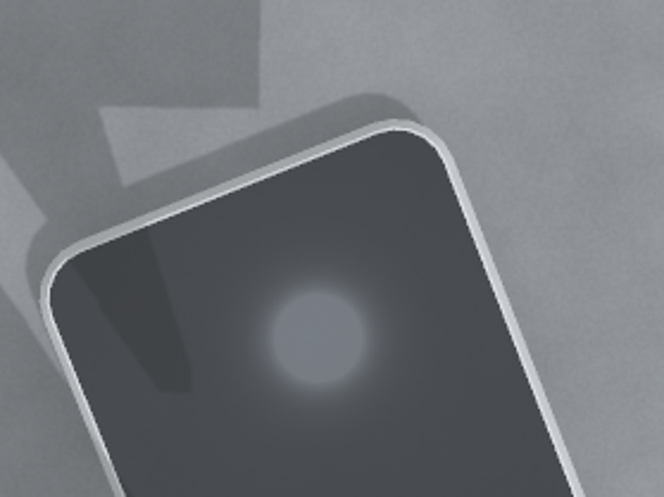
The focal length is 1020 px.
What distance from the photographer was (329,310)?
0.550ft

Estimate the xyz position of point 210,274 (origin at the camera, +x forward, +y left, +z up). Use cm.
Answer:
(16.7, 2.0, -0.4)

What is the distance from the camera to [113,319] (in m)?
0.166

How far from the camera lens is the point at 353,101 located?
0.579 ft

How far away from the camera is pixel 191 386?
0.167 m

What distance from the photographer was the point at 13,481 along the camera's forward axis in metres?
0.173

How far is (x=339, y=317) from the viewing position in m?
0.168

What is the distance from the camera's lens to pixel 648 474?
17.8 centimetres

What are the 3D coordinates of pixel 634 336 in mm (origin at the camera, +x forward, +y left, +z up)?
(178, -52, -15)

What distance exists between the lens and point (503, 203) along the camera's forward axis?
6.99 inches
